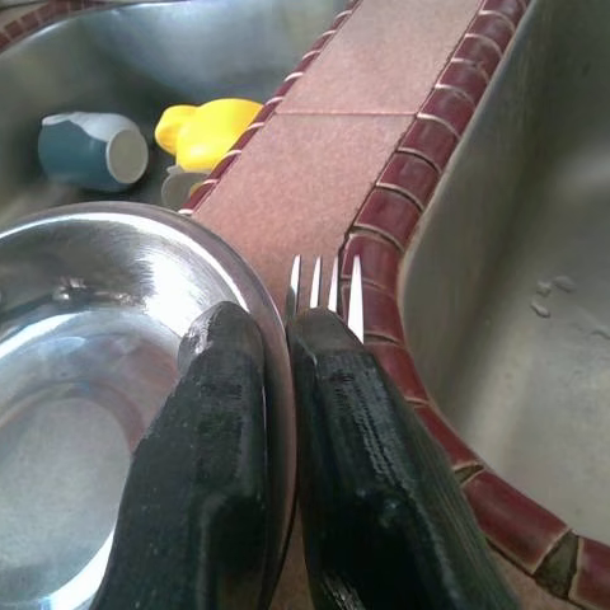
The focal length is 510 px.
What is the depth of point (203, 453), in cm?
6.1
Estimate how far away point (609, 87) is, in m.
0.30
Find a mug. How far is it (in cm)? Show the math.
Position in the image: (97, 151)
Endpoints: (38, 149), (147, 154)
Size in pixels = sqrt((147 - 38)^2 + (154 - 149)^2) = 109 px
Physical size: about 11.4 cm
Distance = focal length * physical size / size in pixels = 510 * 11.4 / 109 = 53.3 cm
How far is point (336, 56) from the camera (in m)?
0.24
